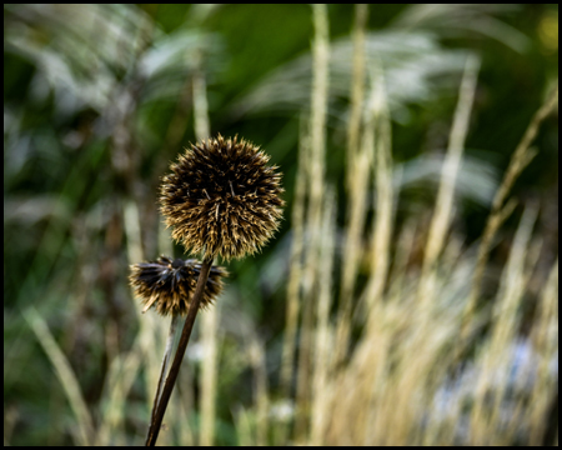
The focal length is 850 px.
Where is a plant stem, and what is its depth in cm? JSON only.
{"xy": [180, 354], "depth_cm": 24.1}
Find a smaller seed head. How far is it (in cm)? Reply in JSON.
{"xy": [172, 284], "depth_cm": 27.9}
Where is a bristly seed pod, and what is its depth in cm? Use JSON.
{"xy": [222, 199], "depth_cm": 27.7}
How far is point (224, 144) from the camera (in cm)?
28.4
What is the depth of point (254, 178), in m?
0.281
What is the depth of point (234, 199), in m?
0.278
